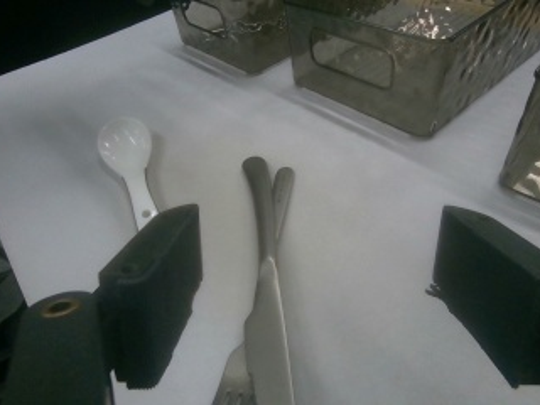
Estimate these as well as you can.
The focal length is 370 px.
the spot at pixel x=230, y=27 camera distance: 36.3 cm
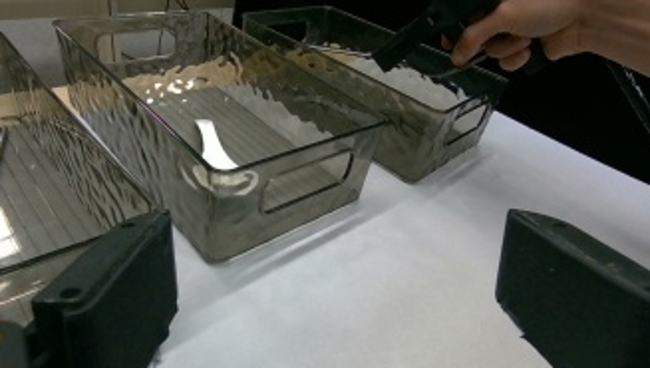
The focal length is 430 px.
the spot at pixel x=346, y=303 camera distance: 27.7 cm
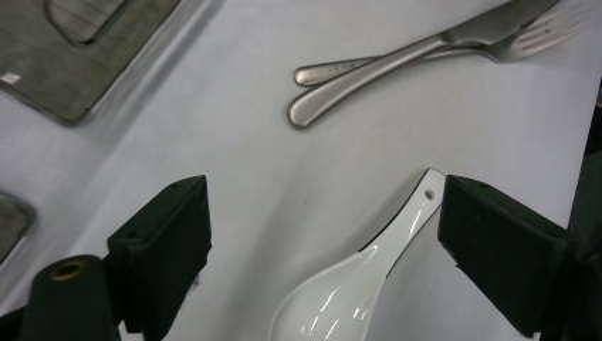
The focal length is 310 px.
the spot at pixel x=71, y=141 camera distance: 16.7 cm
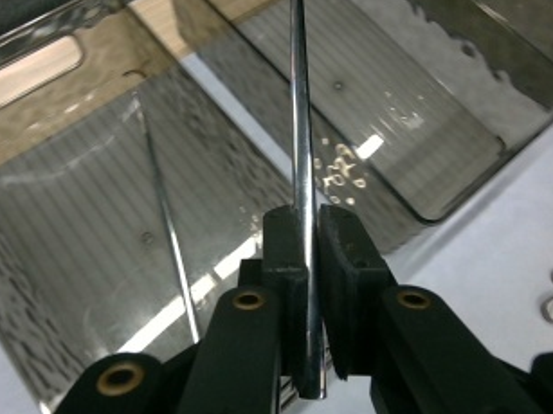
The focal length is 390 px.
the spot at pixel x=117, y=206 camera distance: 27.5 cm
